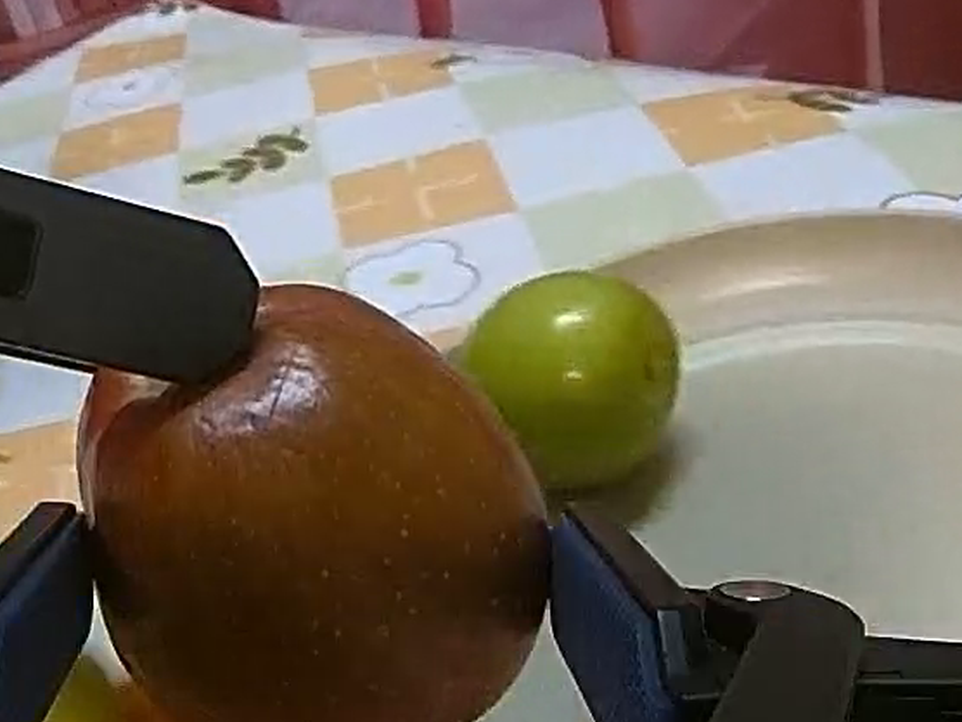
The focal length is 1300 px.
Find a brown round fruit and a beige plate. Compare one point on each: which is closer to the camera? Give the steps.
Brown round fruit: pixel (317, 535), depth ≈ 12.9 cm
Beige plate: pixel (933, 419), depth ≈ 24.9 cm
Comparison: 12.9 < 24.9
Closer: brown round fruit
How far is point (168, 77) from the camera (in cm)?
58.1
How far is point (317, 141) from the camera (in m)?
0.475
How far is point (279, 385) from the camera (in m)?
0.134
